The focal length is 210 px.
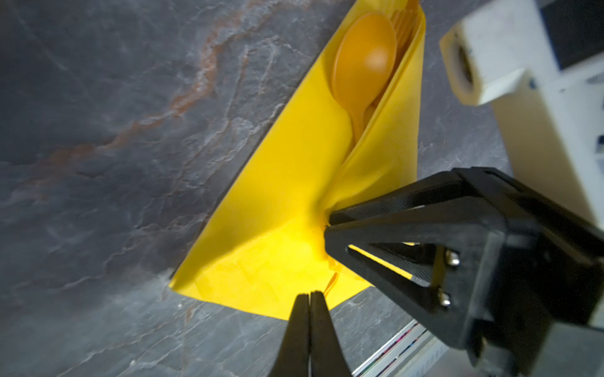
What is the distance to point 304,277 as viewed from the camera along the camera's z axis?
147 millimetres

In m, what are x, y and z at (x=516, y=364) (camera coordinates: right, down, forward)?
(0.080, 0.064, 0.080)

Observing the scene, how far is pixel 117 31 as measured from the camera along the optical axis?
7.7 cm

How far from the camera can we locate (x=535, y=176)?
0.320ft

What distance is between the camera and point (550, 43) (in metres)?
0.069

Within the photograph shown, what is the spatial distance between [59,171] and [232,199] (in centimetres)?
6.4

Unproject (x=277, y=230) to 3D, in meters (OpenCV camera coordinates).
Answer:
(-0.017, 0.025, 0.126)

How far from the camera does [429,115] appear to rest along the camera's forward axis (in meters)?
0.170

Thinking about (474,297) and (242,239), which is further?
(242,239)

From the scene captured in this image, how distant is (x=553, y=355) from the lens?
2.76 inches

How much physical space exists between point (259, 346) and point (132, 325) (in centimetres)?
7.9

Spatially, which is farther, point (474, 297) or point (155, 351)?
point (155, 351)

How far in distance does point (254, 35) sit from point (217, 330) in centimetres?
15.3

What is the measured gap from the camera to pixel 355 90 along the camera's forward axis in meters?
0.121

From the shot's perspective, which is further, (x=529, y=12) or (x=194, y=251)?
(x=194, y=251)

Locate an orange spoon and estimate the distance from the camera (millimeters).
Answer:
(364,62), 116 millimeters

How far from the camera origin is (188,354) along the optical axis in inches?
4.86

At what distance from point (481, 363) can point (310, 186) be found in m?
0.105
